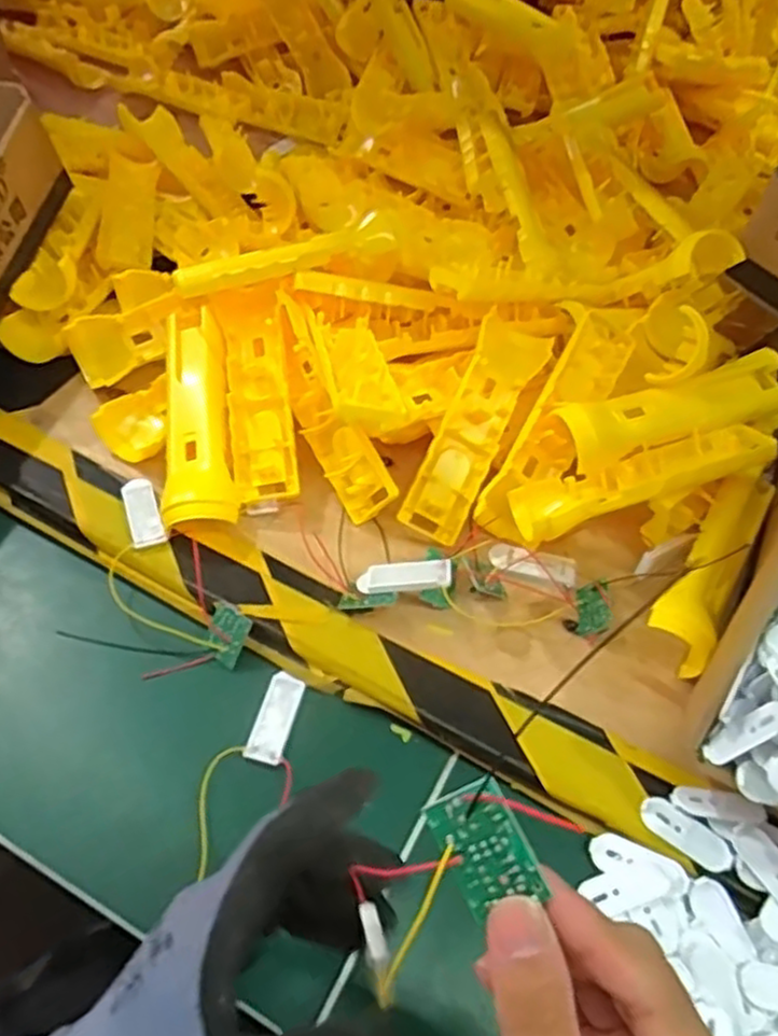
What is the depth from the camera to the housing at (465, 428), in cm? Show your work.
Edge pixels: (520, 330), (428, 538)
Actual span parallel to the image plane ≈ 15.5 cm
Span in pixels = √((520 − 428)² + (538 − 330)²) = 227 px
Focal length ≈ 760 px
Depth = focal length × actual span ÷ span in pixels = 760 × 15.5 ÷ 227 = 51.9 cm
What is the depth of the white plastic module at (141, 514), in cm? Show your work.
Edge pixels: (134, 479), (151, 547)
Actual span parallel to the image plane ≈ 4.7 cm
Span in pixels = √((151 − 134)² + (547 − 479)²) = 70 px
Depth = focal length × actual span ÷ span in pixels = 760 × 4.7 ÷ 70 = 51.0 cm
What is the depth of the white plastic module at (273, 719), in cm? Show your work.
Edge pixels: (289, 674), (259, 763)
Actual span parallel to the image plane ≈ 5.5 cm
Span in pixels = √((289 − 259)² + (763 − 674)²) = 94 px
Depth = focal length × actual span ÷ span in pixels = 760 × 5.5 ÷ 94 = 44.5 cm
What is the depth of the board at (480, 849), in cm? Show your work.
Edge pixels: (480, 780), (542, 903)
Actual span parallel to the image plane ≈ 3.9 cm
Span in pixels = √((542 − 480)² + (903 − 780)²) = 138 px
Depth = focal length × actual span ÷ span in pixels = 760 × 3.9 ÷ 138 = 21.5 cm
